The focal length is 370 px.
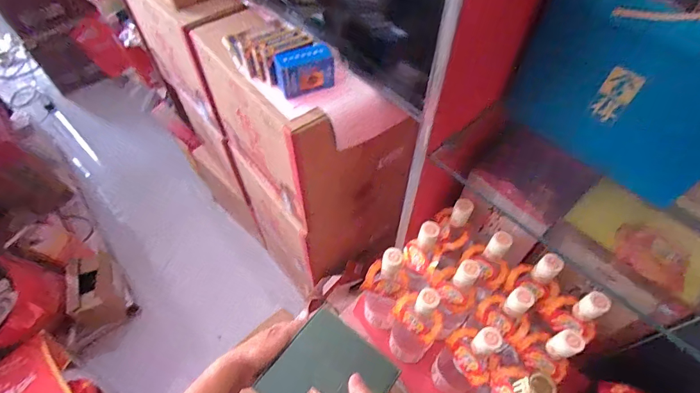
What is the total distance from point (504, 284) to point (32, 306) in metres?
1.265

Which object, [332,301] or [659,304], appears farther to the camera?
[332,301]

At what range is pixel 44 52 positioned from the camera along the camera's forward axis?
206.3cm

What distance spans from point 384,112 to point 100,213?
159.8 centimetres

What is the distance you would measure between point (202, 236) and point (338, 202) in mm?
1112

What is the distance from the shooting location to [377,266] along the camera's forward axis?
58.8 cm

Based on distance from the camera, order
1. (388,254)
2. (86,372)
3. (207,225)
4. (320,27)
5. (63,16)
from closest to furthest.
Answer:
(388,254) → (320,27) → (86,372) → (207,225) → (63,16)

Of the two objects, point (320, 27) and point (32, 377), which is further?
point (32, 377)

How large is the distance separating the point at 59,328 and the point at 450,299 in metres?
1.231

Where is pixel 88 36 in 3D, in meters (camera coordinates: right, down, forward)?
(-1.345, -0.825, 1.918)

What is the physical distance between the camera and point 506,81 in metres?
0.519

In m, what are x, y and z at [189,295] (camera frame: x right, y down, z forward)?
(-0.720, 0.444, 1.675)

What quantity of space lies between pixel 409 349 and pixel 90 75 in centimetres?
236.5

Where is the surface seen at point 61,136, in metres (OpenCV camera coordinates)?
(-1.754, -0.369, 2.272)

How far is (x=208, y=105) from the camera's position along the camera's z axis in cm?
94.1

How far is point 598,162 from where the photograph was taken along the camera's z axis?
498 millimetres

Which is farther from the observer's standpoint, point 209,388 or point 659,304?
point 659,304

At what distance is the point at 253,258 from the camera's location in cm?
177.5

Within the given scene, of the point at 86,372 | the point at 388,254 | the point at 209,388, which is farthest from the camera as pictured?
the point at 86,372

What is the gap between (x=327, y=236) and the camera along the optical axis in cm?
94.1

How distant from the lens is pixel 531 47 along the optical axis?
479mm

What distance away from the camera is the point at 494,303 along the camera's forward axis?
572mm

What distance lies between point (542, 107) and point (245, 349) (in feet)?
1.676
